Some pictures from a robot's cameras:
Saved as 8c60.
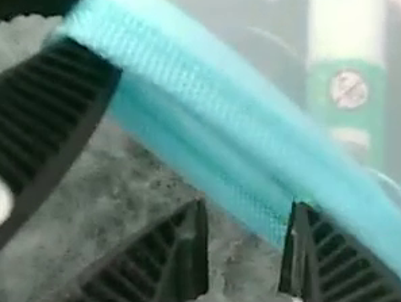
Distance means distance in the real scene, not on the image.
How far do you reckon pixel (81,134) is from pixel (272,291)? about 8.4cm
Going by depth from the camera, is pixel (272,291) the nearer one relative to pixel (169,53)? no
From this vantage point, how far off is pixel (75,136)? about 13.9cm
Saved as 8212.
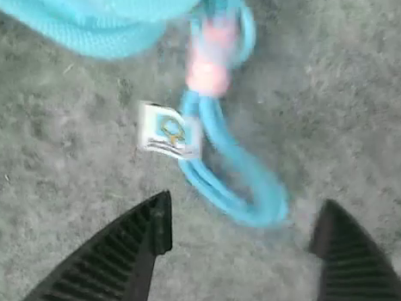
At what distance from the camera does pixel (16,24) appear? about 18.4cm
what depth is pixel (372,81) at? about 19.4cm
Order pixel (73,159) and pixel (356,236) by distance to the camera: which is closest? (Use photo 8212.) pixel (356,236)
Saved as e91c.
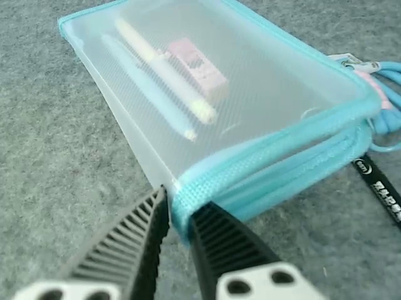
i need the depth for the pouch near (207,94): about 18.6cm
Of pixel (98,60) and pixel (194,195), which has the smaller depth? pixel (194,195)
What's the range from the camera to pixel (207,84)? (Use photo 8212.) about 18.4cm
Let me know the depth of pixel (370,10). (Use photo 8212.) about 18.6cm
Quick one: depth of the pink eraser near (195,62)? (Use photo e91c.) about 20.2cm
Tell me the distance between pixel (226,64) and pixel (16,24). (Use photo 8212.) about 10.0cm
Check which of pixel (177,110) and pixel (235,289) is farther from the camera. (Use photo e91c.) pixel (177,110)
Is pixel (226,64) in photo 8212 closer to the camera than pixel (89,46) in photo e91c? yes
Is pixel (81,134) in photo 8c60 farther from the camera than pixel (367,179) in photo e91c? no
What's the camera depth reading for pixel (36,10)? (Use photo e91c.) about 26.8cm
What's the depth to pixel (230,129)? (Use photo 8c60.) about 13.2cm
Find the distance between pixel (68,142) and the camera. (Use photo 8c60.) about 13.8cm
